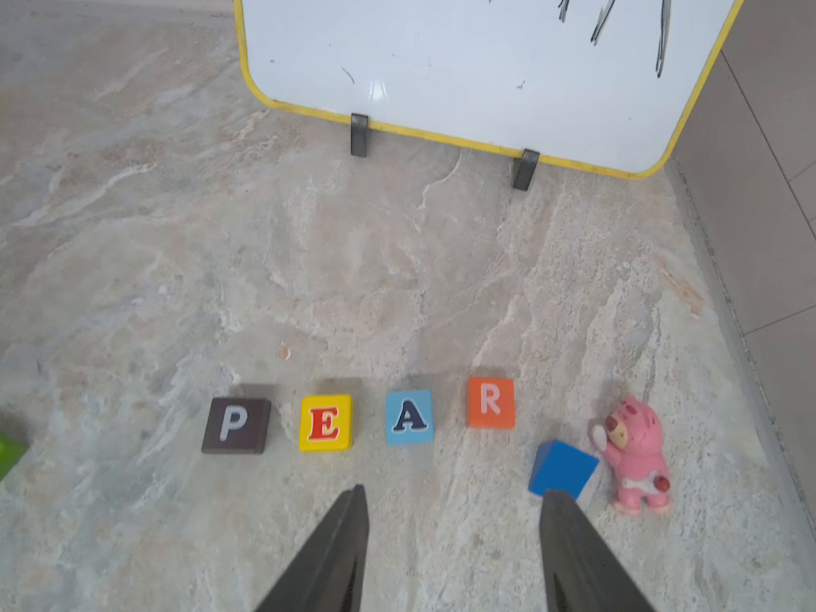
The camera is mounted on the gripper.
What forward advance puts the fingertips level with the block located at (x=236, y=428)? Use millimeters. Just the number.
108

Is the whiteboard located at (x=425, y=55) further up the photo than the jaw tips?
yes

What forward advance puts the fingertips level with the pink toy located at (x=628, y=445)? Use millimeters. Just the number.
117

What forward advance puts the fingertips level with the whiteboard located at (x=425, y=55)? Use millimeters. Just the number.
273

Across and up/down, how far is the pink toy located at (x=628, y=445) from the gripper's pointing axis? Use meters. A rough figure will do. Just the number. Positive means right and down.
[+0.11, +0.11]

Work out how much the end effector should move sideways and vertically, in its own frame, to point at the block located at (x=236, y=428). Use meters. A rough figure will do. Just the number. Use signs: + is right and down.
[-0.13, +0.09]

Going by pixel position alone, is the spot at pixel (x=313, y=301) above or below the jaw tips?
above

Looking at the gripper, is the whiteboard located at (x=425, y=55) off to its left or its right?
left

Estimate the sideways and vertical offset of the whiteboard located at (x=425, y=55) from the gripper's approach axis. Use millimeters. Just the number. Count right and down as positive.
[-24, -103]

